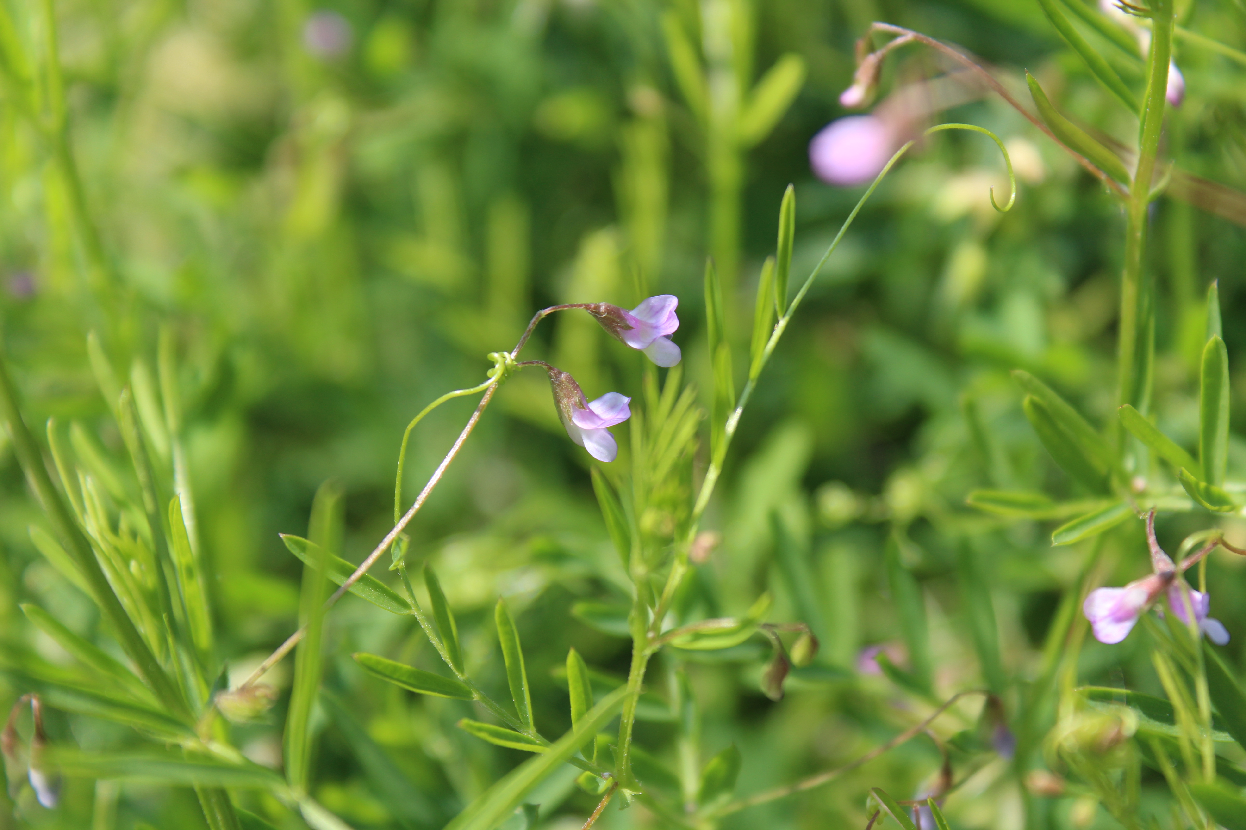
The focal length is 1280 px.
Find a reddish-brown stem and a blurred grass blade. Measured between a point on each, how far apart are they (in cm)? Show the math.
Reddish-brown stem: pixel (1002, 95), depth ≈ 8.4 cm
Blurred grass blade: pixel (315, 633), depth ≈ 7.0 cm
Gap in the image plane ≈ 5.3 cm
Depth gap = 8.4 - 7.0 = 1.4 cm
Total distance = sqrt(gap in the image plane^2 + depth gap^2) = sqrt(5.3^2 + 1.4^2) = 5.5 cm
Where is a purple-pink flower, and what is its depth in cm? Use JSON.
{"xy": [588, 414], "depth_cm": 8.1}
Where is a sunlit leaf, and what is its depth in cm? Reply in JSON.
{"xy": [1214, 412], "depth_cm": 8.6}
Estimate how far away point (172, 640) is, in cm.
8.5
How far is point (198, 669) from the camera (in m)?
0.086
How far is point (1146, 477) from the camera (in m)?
0.093
